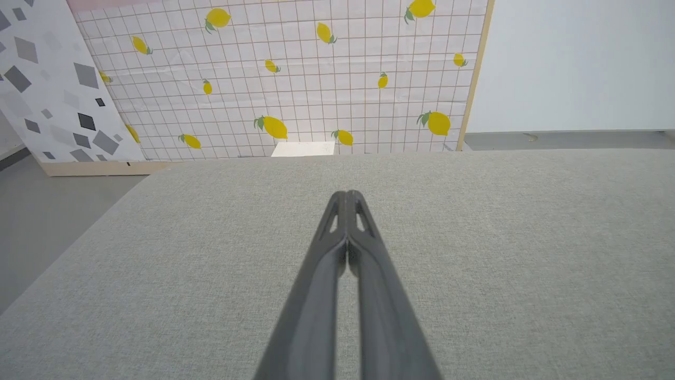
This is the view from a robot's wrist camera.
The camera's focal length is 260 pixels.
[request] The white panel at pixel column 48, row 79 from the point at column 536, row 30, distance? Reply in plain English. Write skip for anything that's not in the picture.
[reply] I get 174.9 centimeters.
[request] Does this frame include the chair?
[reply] no
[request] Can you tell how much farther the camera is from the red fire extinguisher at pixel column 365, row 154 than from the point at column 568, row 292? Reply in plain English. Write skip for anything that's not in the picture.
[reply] skip
